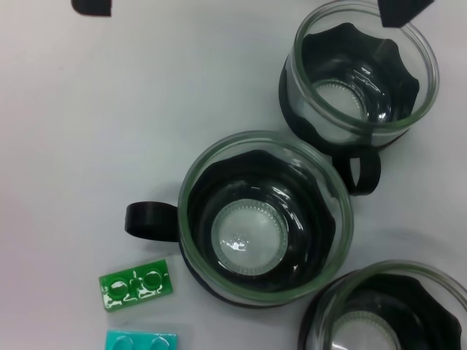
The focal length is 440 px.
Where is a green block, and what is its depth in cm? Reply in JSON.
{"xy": [141, 284], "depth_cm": 20.8}
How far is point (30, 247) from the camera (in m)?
0.21
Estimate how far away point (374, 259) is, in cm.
23.6
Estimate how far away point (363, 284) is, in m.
0.20
